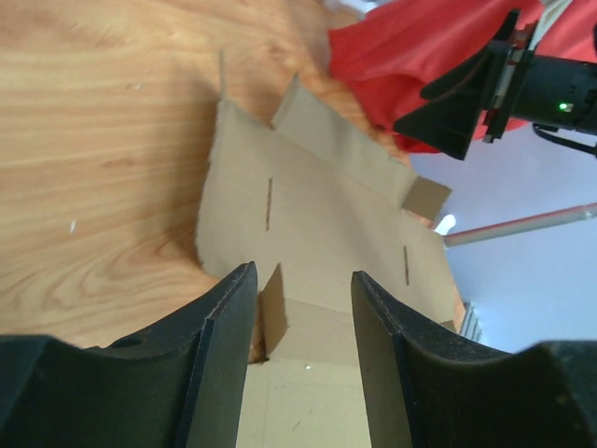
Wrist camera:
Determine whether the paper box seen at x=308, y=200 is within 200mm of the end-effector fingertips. nope
